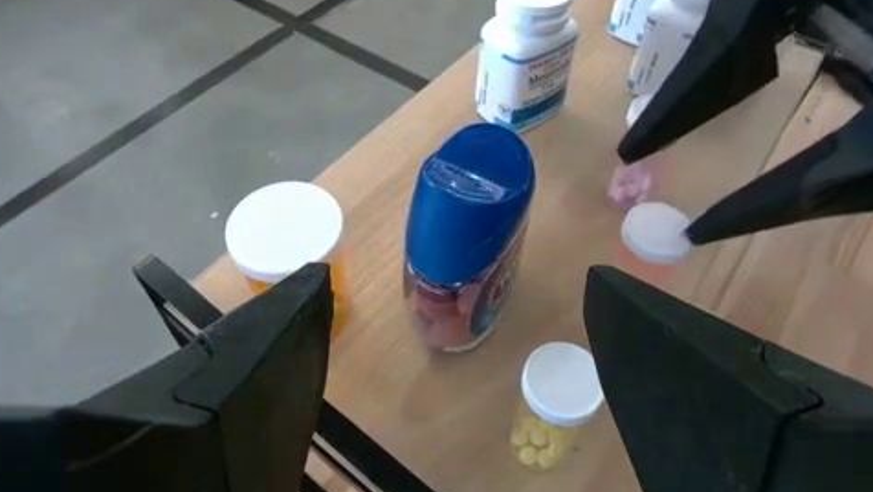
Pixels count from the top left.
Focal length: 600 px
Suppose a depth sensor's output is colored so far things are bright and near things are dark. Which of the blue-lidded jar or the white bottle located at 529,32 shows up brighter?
The white bottle.
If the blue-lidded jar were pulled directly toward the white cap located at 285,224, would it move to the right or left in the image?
Left.
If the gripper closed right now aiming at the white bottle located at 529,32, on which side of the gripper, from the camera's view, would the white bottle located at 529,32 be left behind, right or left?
Right.
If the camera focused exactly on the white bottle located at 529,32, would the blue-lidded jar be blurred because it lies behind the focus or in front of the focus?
In front of the focus.
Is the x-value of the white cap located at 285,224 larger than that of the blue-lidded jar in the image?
No.
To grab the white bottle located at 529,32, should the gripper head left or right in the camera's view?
Right.
